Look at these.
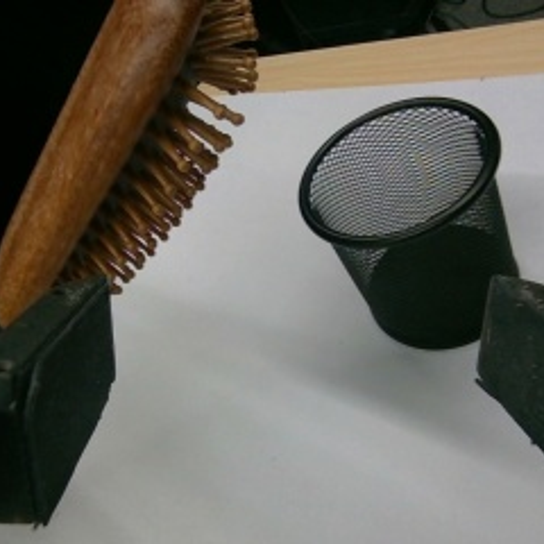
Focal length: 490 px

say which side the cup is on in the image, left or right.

right

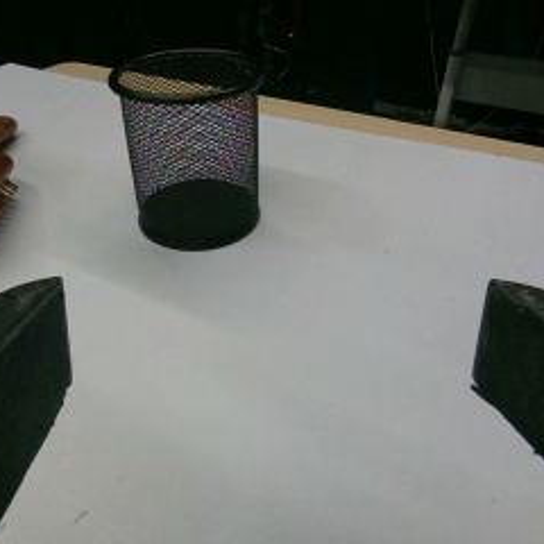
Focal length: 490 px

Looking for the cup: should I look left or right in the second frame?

left

